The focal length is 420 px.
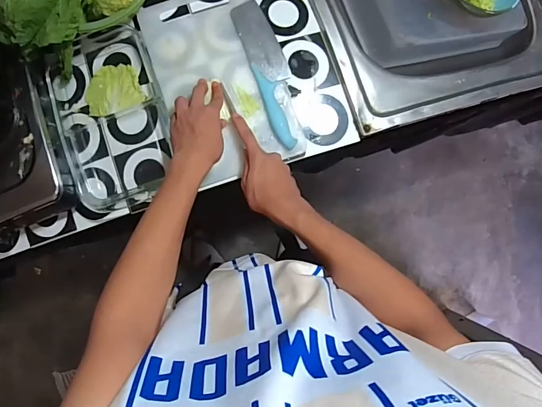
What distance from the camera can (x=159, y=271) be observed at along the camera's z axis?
457 millimetres

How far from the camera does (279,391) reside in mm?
289

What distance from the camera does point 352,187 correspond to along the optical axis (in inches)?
61.63

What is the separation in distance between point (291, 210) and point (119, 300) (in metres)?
0.26

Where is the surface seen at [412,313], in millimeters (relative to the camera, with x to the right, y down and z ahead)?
(162, 122, 445)

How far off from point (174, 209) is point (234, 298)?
130mm

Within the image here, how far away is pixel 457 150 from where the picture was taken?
5.348 feet

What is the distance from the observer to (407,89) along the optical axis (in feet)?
2.36

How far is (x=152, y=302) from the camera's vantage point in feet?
1.42

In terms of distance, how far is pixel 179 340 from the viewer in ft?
1.27

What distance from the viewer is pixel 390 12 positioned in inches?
25.88

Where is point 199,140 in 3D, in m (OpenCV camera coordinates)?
(-0.097, -0.088, 0.573)

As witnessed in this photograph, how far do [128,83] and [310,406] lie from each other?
57.7 cm

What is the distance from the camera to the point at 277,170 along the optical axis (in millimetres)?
608

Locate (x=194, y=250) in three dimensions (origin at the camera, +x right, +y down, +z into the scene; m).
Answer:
(-0.267, 0.163, 1.451)
